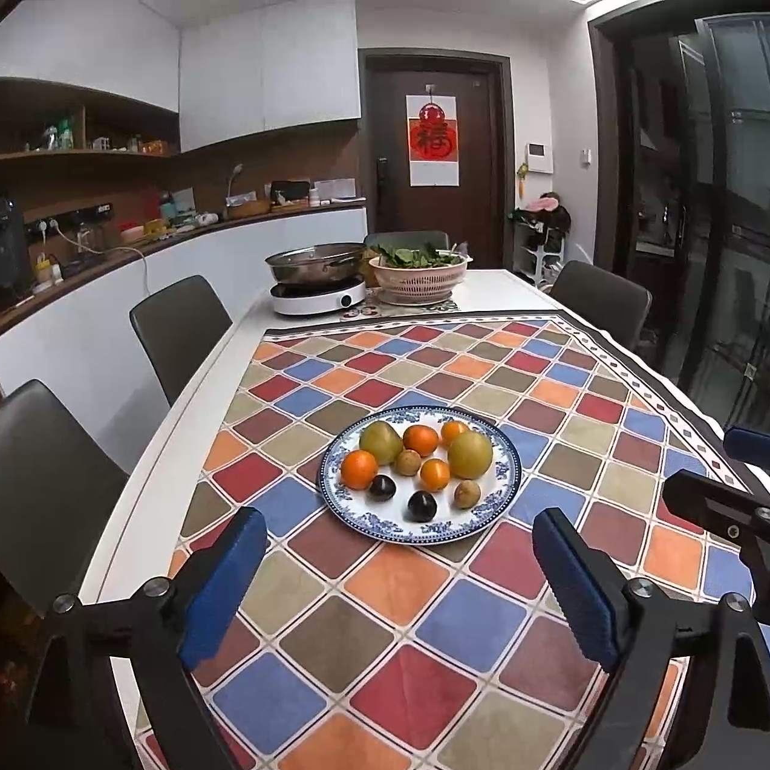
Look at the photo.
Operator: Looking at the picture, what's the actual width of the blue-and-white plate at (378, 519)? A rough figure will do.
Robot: 22cm
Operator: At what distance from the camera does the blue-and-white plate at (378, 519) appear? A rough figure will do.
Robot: 34cm
